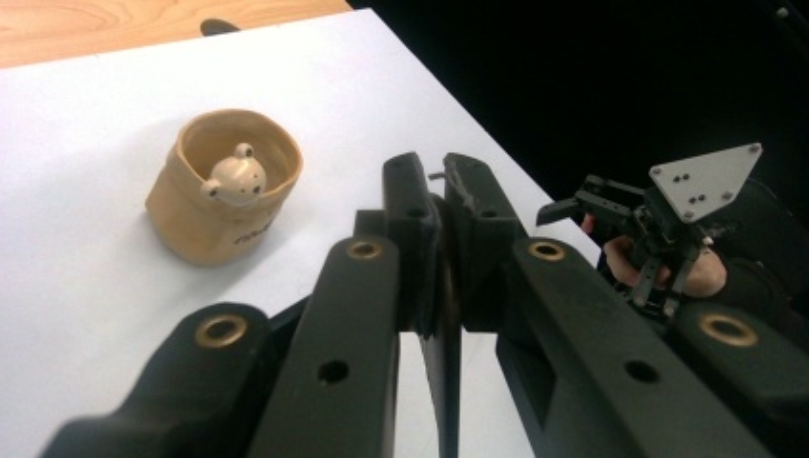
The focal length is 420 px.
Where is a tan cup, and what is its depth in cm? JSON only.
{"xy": [208, 229], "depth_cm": 25.0}
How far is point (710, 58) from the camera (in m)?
0.810
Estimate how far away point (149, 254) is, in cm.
26.8
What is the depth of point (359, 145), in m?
0.440
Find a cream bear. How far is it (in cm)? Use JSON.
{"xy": [233, 186], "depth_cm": 21.5}
